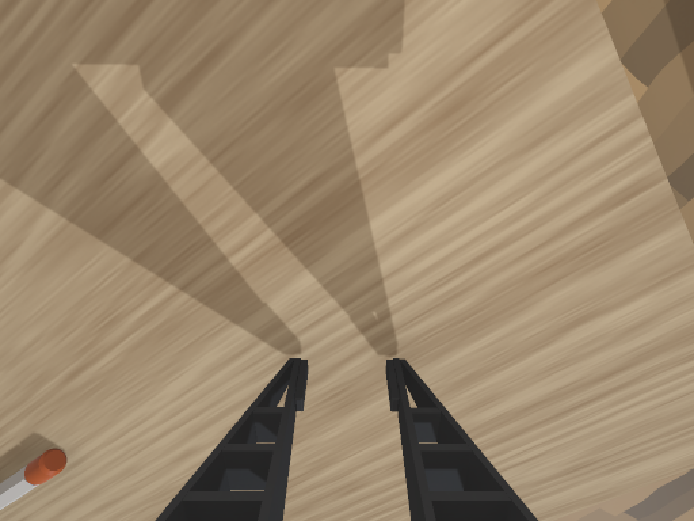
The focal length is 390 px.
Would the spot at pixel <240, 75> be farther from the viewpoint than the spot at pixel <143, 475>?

no

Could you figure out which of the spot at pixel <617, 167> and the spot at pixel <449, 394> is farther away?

spot at pixel <449, 394>

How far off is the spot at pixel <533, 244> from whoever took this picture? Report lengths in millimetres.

100

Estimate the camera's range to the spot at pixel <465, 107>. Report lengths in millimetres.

86

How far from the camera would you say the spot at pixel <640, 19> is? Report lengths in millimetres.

80

